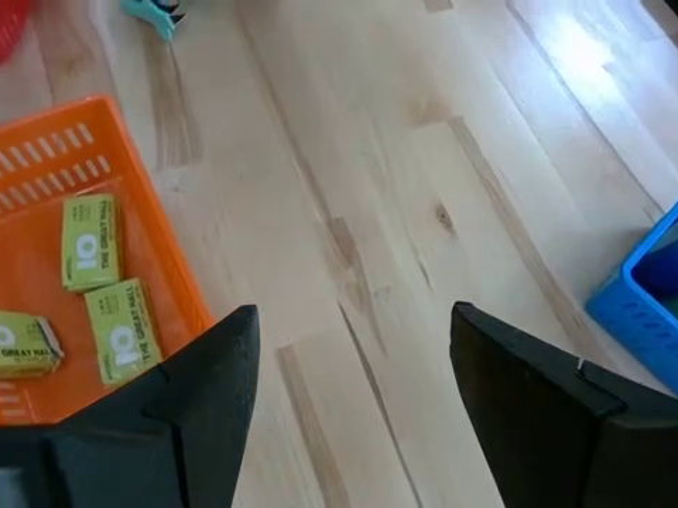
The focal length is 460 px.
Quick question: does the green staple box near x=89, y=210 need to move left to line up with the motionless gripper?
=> No
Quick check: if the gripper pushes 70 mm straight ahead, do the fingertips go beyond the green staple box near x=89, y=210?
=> No
